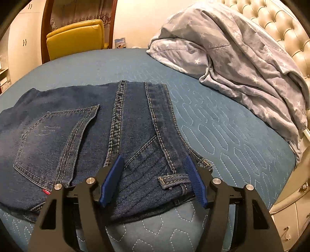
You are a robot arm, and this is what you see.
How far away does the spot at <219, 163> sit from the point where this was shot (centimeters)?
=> 14.2 centimeters.
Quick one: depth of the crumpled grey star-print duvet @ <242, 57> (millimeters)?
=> 273 millimeters.
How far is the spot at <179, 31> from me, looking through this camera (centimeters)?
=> 39.7 centimeters.
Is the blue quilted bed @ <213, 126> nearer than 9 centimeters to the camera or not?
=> No.
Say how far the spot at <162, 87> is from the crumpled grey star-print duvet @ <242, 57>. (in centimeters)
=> 34.3 centimeters.
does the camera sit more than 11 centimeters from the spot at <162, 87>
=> Yes.
